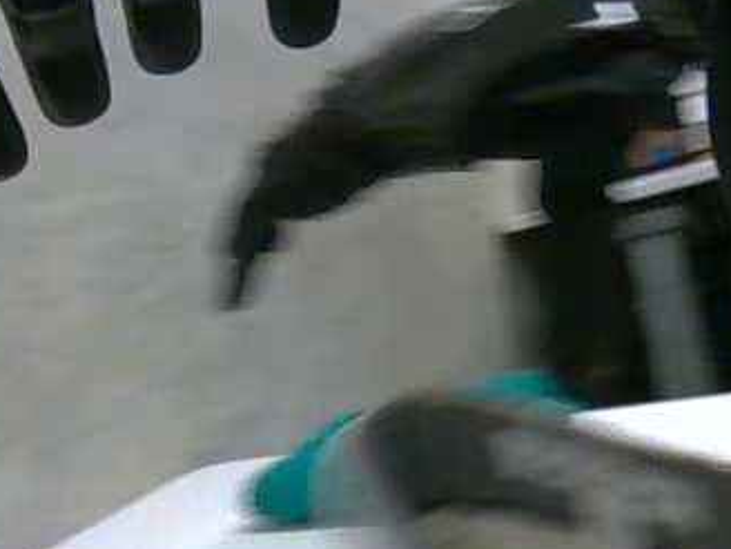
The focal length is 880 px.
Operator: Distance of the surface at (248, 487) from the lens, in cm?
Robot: Depth: 62.7 cm.
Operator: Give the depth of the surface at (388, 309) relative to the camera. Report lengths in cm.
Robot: 141.5 cm, roughly.
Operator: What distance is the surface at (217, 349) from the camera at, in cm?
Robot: The surface at (217, 349) sits about 104.8 cm away.
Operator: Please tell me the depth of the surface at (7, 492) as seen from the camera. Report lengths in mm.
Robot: I'd say 763 mm.
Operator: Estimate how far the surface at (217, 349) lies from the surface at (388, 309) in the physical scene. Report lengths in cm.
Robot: Estimated: 42.8 cm.
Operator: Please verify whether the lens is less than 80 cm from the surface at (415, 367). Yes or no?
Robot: no
